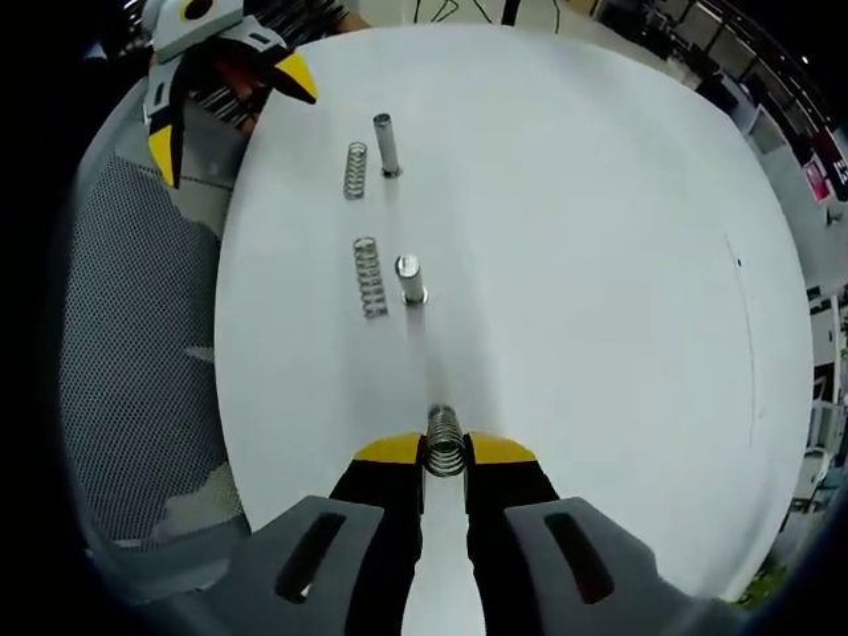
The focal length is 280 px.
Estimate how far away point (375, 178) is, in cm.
20.1
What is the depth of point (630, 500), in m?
0.146
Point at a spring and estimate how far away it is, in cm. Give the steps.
Pixel: (443, 431)
Edges: (425, 441), (463, 441)
Span in pixels = 463 - 425 = 38 px
Real span ≈ 1.6 cm
Depth = focal length × real span / span in pixels = 280 × 1.6 / 38 = 11.8 cm
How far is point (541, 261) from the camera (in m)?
0.186
